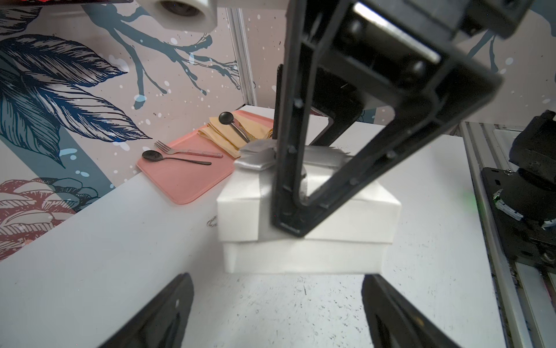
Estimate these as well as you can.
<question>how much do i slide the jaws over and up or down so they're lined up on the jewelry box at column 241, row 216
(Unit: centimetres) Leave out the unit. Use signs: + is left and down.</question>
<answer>1.4, -3.9</answer>
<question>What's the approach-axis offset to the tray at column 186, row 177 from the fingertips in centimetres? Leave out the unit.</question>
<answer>35.5</answer>
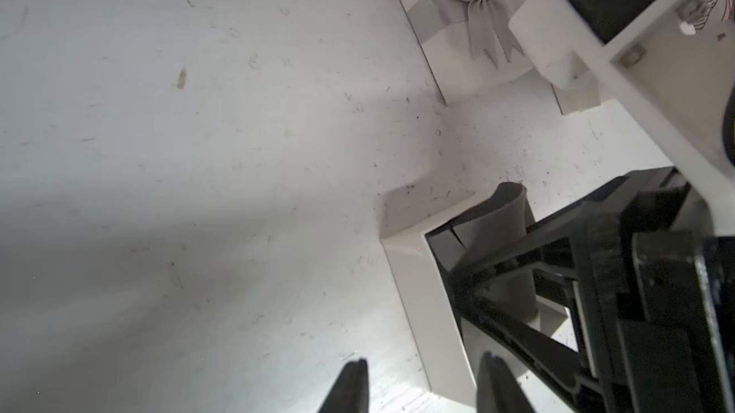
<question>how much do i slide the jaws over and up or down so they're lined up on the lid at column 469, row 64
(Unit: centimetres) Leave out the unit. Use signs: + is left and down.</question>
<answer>-2.6, -3.6</answer>
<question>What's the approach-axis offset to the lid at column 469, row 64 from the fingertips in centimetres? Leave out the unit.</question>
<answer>15.3</answer>
